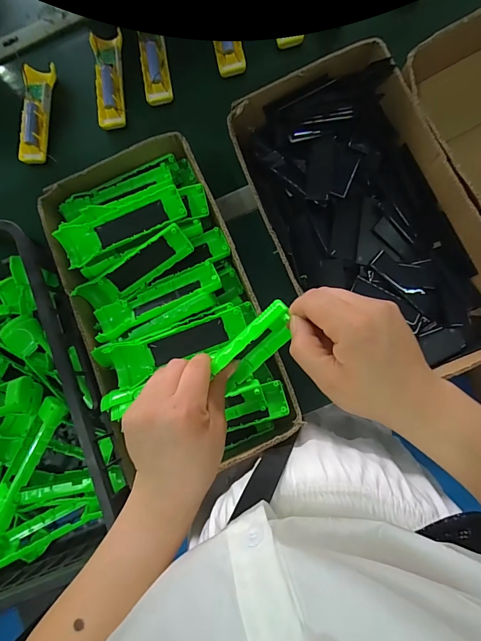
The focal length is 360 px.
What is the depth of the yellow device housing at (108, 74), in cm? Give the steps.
Edge pixels: (105, 39), (115, 129)
Actual size ≈ 15.0 cm
Apparent size = √((115 - 105)² + (129 - 39)²) = 91 px
Depth = focal length · actual size / apparent size = 360 · 15.0 / 91 = 59.3 cm
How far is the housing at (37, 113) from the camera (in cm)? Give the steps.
Edge pixels: (39, 70), (34, 164)
Actual size ≈ 15.8 cm
Apparent size = √((39 - 34)² + (164 - 70)²) = 94 px
Depth = focal length · actual size / apparent size = 360 · 15.8 / 94 = 60.5 cm
